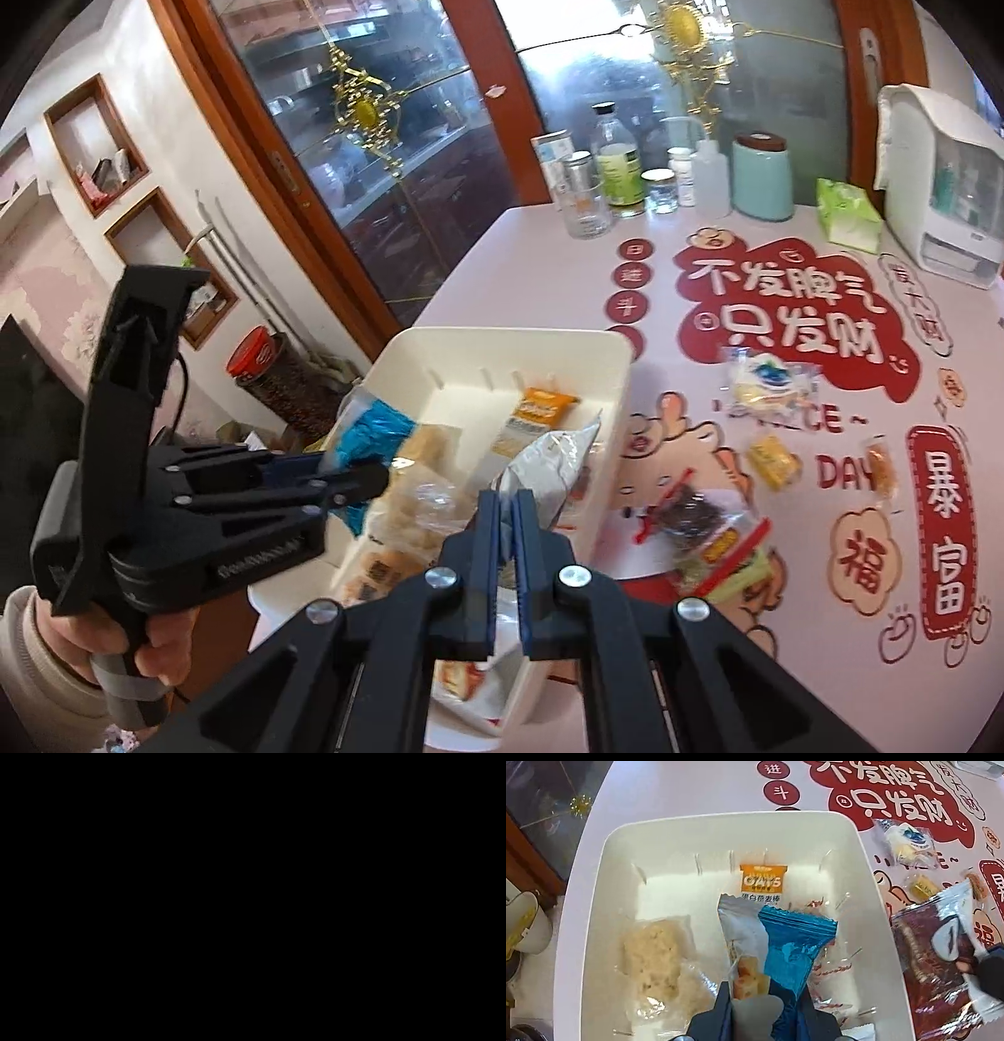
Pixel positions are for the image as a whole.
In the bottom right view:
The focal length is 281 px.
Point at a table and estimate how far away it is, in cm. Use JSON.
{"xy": [678, 762], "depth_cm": 42.0}
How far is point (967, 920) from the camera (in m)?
0.113
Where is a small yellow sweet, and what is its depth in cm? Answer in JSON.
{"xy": [922, 887], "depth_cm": 30.8}
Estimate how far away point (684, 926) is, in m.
0.284
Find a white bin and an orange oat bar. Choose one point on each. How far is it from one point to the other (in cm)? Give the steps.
White bin: pixel (614, 849), depth ≈ 23.8 cm
Orange oat bar: pixel (760, 881), depth ≈ 29.0 cm
Gap across the image ≈ 14.3 cm
Depth gap = 29.0 - 23.8 = 5.2 cm
Straight-line distance = √(gap across the image² + depth gap²) = √(14.3² + 5.2²) = 15.2 cm
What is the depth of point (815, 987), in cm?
26.1
